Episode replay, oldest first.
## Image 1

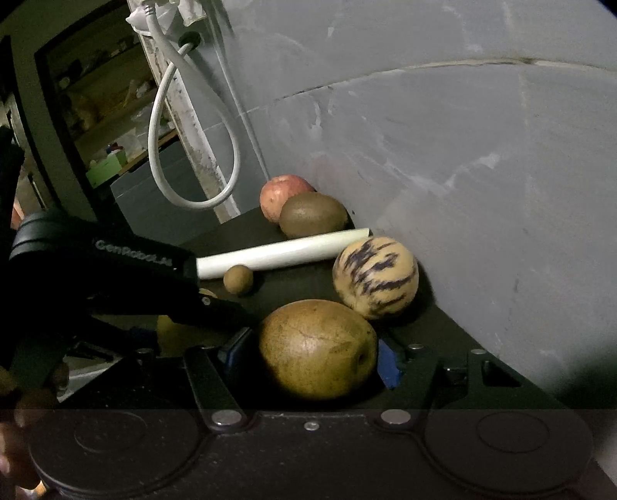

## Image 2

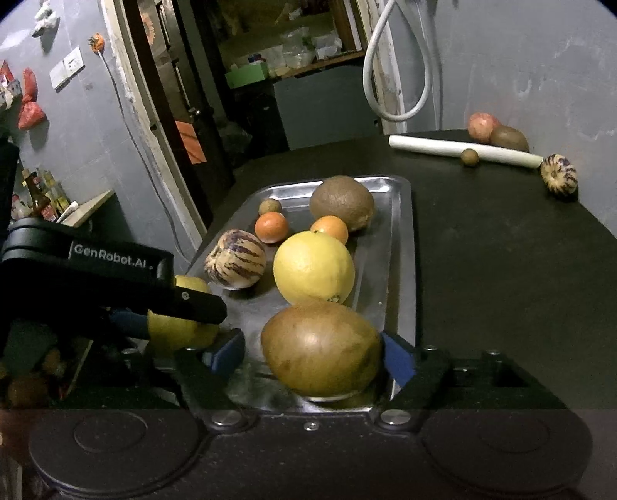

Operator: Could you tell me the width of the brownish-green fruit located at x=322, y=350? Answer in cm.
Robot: It measures about 5.6 cm.
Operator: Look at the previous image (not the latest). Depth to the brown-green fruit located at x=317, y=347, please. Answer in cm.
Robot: 11.1 cm or so.
